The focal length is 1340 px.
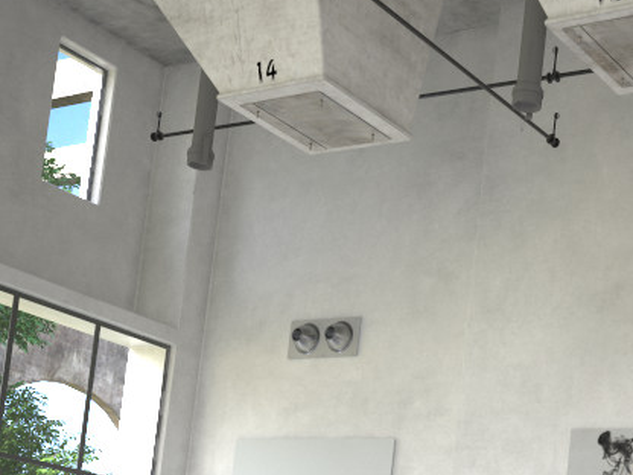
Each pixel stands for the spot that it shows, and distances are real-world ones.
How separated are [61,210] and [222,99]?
5.57 meters

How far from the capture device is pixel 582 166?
45.2ft

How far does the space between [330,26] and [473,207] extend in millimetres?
4494

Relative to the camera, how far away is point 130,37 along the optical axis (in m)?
17.6

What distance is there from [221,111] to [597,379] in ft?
22.4

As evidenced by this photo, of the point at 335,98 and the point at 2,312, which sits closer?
the point at 335,98

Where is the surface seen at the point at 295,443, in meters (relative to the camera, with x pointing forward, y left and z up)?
(15.56, 0.26, -2.35)

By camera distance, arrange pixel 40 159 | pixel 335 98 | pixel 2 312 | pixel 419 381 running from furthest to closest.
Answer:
pixel 2 312 > pixel 40 159 > pixel 419 381 > pixel 335 98

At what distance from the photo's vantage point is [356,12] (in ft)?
37.1

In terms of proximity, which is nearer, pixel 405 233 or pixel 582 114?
pixel 582 114

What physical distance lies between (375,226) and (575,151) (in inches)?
113

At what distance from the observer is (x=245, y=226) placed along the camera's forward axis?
17.2 metres

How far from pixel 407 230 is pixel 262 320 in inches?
87.5

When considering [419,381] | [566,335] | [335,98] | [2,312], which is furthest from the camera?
[2,312]

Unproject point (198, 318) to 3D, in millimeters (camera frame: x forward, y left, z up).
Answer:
(17002, 1450, -1012)

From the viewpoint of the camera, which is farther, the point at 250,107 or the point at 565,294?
the point at 565,294

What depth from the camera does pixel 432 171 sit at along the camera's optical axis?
15568 mm

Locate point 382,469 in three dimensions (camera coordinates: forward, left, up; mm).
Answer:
(14661, -700, -2511)

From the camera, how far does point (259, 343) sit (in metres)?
16.4

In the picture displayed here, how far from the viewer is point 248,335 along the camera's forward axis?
16.6 m

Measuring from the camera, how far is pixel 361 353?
1540 centimetres

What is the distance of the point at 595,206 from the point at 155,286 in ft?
19.9

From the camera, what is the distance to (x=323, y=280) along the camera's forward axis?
16101mm
